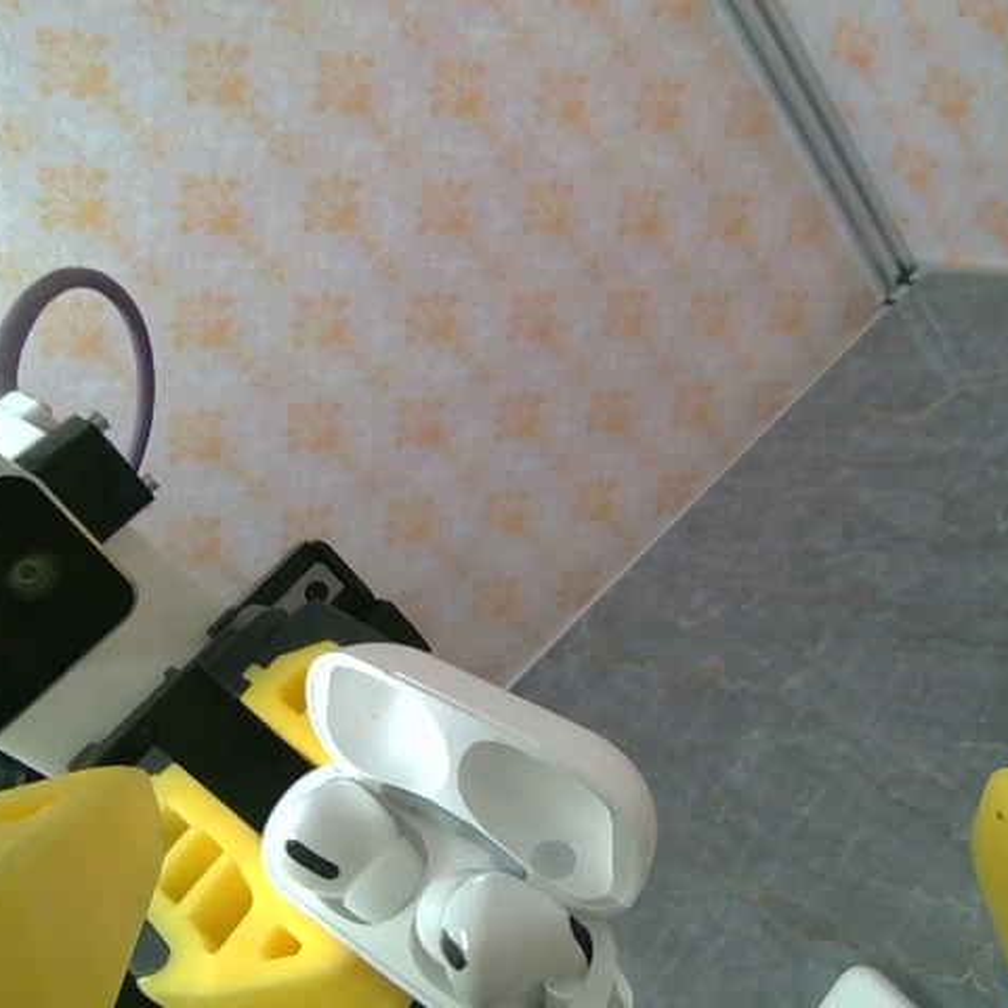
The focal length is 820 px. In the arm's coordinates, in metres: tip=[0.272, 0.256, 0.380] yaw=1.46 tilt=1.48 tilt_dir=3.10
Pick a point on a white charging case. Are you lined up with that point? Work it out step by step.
White charging case: at (498, 786)
Spot straight below the gripper: (619, 850)
Error right in the picture ≈ -0.014 m
Error up in the picture ≈ 0.012 m
Picture right, in the arm's axes = (cos(yaw), sin(yaw)) = (cos(1.46), sin(1.46)) = (0.111, 0.994)
Picture up, in the arm's axes = (-sin(yaw), cos(yaw)) = (-0.994, 0.111)
Move = error right · picture right + error up · picture up = -0.014 · (0.111, 0.994) + 0.012 · (-0.994, 0.111) = (-0.013, -0.013) m
Target = tip + move = (0.272, 0.256) + (-0.013, -0.013) = (0.259, 0.243) m
Distance to move = √((-0.013)² + (-0.013)²) = 0.018 m
Lined up (within 0.02 m)? 0.018 < 0.02, so yes
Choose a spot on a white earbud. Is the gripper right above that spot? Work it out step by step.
White earbud: at (507, 943)
Spot straight below the gripper: (619, 850)
Error right in the picture ≈ -0.019 m
Error up in the picture ≈ -0.004 m
Picture right, in the arm's axes = (cos(yaw), sin(yaw)) = (cos(1.46), sin(1.46)) = (0.111, 0.994)
Picture up, in the arm's axes = (-sin(yaw), cos(yaw)) = (-0.994, 0.111)
Move = error right · picture right + error up · picture up = -0.019 · (0.111, 0.994) + (-0.004) · (-0.994, 0.111) = (0.002, -0.019) m
Target = tip + move = (0.272, 0.256) + (0.002, -0.019) = (0.274, 0.237) m
Distance to move = √(0.002² + (-0.019)²) = 0.019 m
Lined up (within 0.02 m)? 0.019 < 0.02, so yes
